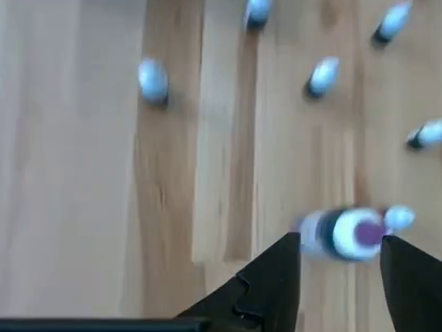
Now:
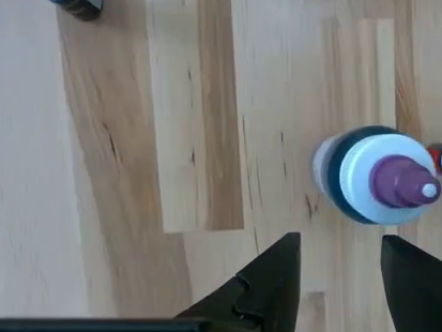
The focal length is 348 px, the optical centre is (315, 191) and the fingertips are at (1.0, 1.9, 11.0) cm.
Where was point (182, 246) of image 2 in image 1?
[203, 275]
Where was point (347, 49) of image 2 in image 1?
[326, 150]
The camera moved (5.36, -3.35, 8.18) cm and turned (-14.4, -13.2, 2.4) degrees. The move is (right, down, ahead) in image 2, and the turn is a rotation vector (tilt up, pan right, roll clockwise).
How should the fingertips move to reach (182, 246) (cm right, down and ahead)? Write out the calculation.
In image 1: (203, 275)
Lens distortion: small
With the camera's turn undone = (203, 275) rotated by (14.4, 13.2, -2.4) degrees = (291, 187)
Parallax in x = 291 - 182 = 109 px
Pixels from centre = 291 - 315 = -24 px
Depth = (focal length * move right - pixels from centre * move ahead) / parallax = (348 * 5.36 - (-24) * 8.18) / 109 = (1865.28 - (-196.32)) / 109 = 2061.6 / 109 = 18.9 cm
Right of the camera = (x - centre x) * depth / focal length = (182 - 315) * 18.9 / 348 = -7.2 cm
Down from the camera = (y - centre y) * depth / focal length = (246 - 191) * 18.9 / 348 = 3.0 cm
Offset = (right, down, depth) - fingertips = (-7.2, 3.0, 18.9) - (1.0, 1.9, 11.0) = (-8.2, 1.1, 7.9) cm
Is that point where the fingertips would close? no
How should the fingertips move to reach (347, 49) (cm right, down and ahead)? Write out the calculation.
In image 1: (326, 150)
Lens distortion: small
With the camera's turn undone = (326, 150) rotated by (14.4, 13.2, -2.4) degrees = (408, 51)
Parallax in x = 408 - 347 = 61 px
Pixels from centre = 408 - 315 = 93 px
Depth = (focal length * move right - pixels from centre * move ahead) / parallax = (348 * 5.36 - 93 * 8.18) / 61 = (1865.28 - 760.74) / 61 = 1104.54 / 61 = 18.1 cm
Right of the camera = (x - centre x) * depth / focal length = (347 - 315) * 18.1 / 348 = 1.7 cm
Down from the camera = (y - centre y) * depth / focal length = (49 - 191) * 18.1 / 348 = -7.4 cm
Offset = (right, down, depth) - fingertips = (1.7, -7.4, 18.1) - (1.0, 1.9, 11.0) = (0.7, -9.3, 7.1) cm
Is that point where the fingertips would close? no
